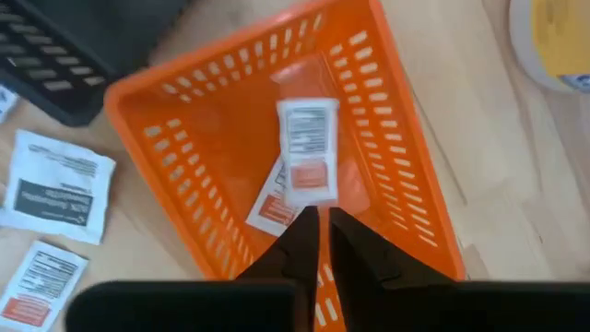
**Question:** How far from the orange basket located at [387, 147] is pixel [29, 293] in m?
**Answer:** Approximately 0.225m.

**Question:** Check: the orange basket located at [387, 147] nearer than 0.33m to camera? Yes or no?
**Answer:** Yes.

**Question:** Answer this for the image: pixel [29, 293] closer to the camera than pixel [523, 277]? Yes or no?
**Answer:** Yes.

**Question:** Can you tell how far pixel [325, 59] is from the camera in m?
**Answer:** That's 0.168m.

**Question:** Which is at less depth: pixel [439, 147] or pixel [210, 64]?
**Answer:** It's pixel [210, 64].

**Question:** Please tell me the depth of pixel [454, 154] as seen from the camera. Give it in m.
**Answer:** Around 0.198m.

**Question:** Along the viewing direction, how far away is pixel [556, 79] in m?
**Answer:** It's about 0.160m away.

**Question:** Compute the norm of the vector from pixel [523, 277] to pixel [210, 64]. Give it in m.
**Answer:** 0.268m

